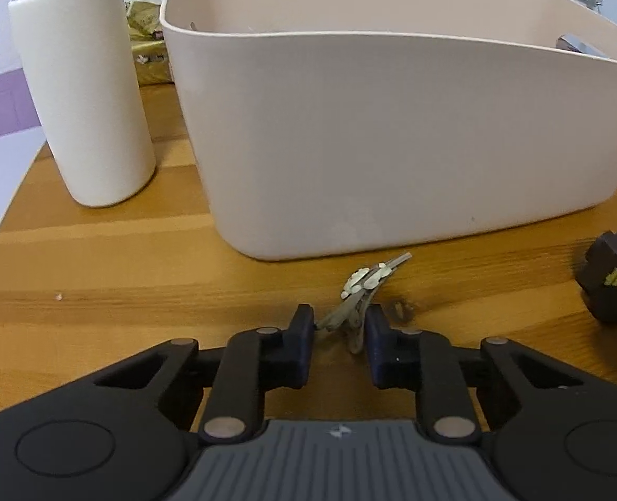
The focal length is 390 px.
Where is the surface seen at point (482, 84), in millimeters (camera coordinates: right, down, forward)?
(58, -56, 114)

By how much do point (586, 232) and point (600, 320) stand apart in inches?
2.75

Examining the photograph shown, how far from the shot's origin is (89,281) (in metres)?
0.181

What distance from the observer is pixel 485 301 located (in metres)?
0.176

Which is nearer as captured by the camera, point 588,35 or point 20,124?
point 588,35

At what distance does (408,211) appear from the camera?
165 millimetres

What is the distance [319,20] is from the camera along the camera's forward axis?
26.1 cm

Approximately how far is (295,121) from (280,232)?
0.186 feet

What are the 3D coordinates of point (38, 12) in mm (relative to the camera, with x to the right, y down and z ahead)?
(-127, -104, 122)

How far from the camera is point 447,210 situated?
0.557ft

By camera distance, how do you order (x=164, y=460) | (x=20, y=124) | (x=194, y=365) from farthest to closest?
(x=20, y=124), (x=194, y=365), (x=164, y=460)

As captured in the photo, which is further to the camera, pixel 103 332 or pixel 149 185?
pixel 149 185

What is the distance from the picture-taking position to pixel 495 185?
0.530ft

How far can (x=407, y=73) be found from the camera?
108 mm

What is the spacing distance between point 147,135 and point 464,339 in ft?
0.685

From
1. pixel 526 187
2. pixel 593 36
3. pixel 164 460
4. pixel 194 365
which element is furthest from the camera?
pixel 593 36

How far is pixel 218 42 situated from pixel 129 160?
136mm

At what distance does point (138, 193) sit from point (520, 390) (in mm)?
224

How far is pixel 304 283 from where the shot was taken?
18.4cm

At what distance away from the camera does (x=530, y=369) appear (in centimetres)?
8.2

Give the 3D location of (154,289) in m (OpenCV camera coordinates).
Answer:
(-0.075, 0.020, 0.180)

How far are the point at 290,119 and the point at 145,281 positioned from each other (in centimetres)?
11.5

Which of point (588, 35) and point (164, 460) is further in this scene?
point (588, 35)
